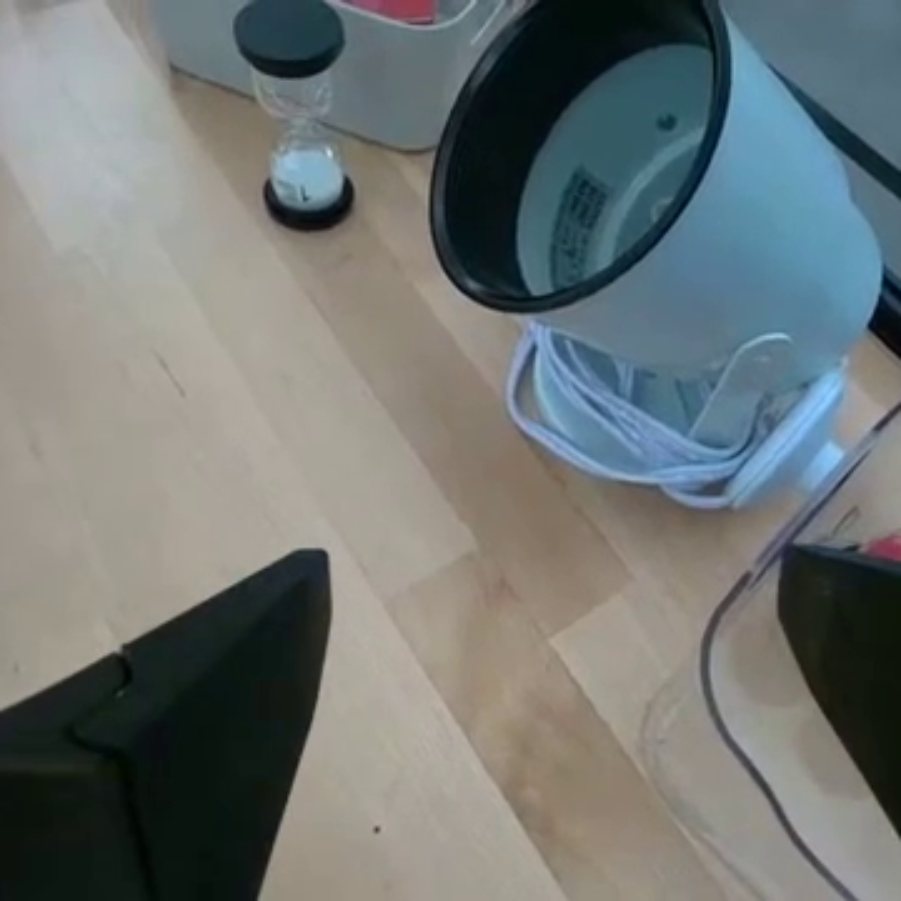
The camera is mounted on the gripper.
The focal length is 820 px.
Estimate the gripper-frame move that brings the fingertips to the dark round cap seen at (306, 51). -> left by 0.087 m, then up by 0.091 m, then forward by 0.279 m
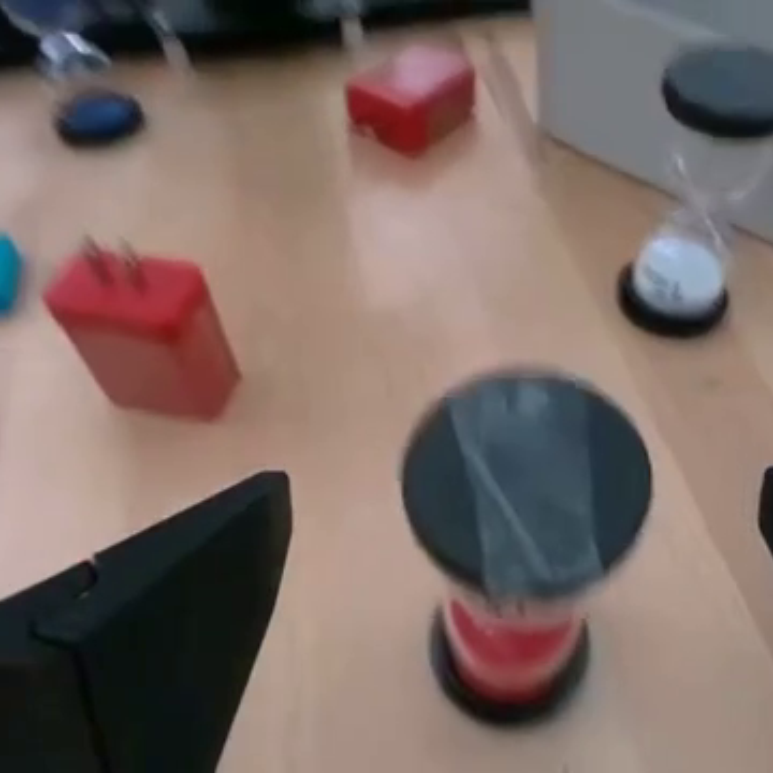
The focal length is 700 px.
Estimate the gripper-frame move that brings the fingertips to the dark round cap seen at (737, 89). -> right by 0.073 m, then up by 0.066 m, then forward by 0.140 m
